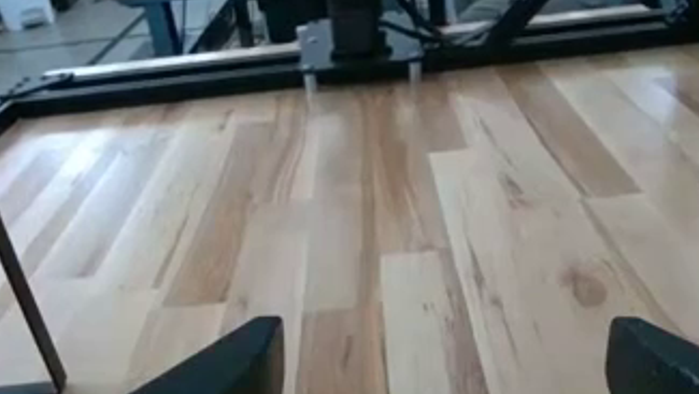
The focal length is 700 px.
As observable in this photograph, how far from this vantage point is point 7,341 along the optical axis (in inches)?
15.49

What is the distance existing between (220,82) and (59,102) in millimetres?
172

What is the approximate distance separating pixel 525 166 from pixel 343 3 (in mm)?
297

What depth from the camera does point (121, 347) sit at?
37.3 cm

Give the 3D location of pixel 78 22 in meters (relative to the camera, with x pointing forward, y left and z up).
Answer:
(4.719, 1.763, 1.134)

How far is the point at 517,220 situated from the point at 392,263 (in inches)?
3.48

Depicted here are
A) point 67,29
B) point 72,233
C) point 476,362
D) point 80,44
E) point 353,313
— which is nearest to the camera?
point 476,362

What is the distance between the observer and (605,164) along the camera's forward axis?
0.49 meters

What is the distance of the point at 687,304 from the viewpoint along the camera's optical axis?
34.3cm

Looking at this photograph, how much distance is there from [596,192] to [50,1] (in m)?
4.88

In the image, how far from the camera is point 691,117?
0.55 metres

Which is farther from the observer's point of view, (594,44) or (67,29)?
(67,29)

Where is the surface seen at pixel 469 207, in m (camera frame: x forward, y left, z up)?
(0.461, -0.081, -0.008)

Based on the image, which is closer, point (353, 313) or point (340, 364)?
point (340, 364)

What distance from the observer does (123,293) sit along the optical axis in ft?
1.39

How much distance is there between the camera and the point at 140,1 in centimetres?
172.1

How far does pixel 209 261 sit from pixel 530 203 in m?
0.21

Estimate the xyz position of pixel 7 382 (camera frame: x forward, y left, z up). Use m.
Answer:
(0.360, 0.173, -0.095)

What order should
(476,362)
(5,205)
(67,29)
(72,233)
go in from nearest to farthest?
(476,362), (72,233), (5,205), (67,29)

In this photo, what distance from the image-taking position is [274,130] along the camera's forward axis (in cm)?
63.6

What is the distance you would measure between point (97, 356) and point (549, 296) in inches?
9.47

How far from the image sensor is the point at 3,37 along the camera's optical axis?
4.60 meters

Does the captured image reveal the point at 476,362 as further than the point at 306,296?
No
